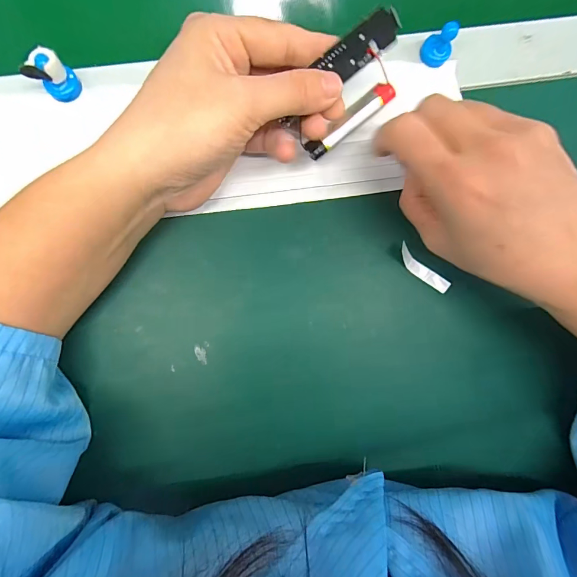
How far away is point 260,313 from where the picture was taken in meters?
0.24

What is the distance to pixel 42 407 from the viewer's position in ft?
0.57

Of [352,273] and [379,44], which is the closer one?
[379,44]

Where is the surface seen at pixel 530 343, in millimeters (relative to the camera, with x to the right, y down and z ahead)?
(157, 36, 230)

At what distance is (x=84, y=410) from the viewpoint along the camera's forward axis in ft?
0.66

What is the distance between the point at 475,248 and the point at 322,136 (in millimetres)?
97

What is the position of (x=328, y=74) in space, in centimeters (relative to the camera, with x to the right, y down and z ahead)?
(1.9, -10.3, 17.1)

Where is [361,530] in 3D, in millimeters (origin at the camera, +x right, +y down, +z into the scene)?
(33, 110, 162)

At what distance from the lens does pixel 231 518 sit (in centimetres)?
18.1

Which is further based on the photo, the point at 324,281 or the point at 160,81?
the point at 324,281

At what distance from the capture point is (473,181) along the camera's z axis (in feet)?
0.52

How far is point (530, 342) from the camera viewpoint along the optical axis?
0.753ft

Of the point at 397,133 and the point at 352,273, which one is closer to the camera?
the point at 397,133

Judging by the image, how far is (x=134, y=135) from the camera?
149 millimetres

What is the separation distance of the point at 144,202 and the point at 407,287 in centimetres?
16.7

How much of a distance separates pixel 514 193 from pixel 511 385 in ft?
0.47

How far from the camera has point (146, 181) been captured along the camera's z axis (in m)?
0.16

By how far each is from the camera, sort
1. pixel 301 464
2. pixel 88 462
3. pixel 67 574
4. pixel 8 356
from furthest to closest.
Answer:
pixel 301 464, pixel 88 462, pixel 8 356, pixel 67 574

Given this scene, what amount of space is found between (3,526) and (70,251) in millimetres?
105

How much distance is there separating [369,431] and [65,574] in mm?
185

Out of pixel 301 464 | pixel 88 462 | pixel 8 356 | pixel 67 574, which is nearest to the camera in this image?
pixel 67 574

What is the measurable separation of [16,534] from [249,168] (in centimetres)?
19.8

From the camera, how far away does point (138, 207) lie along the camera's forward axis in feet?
0.54
